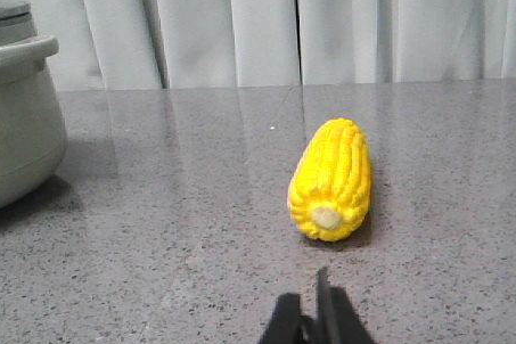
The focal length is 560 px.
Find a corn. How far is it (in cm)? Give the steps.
Position in the image: (332, 179)
Endpoints: (291, 180), (371, 180)
Size in pixels = 371 - 291 = 80 px
Actual size ≈ 5.2 cm
Distance = focal length · actual size / size in pixels = 560 · 5.2 / 80 = 36.4 cm
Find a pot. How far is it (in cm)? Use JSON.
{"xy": [5, 63], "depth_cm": 35.9}
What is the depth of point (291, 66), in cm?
76.8
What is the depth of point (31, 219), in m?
0.412
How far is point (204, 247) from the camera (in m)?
0.357
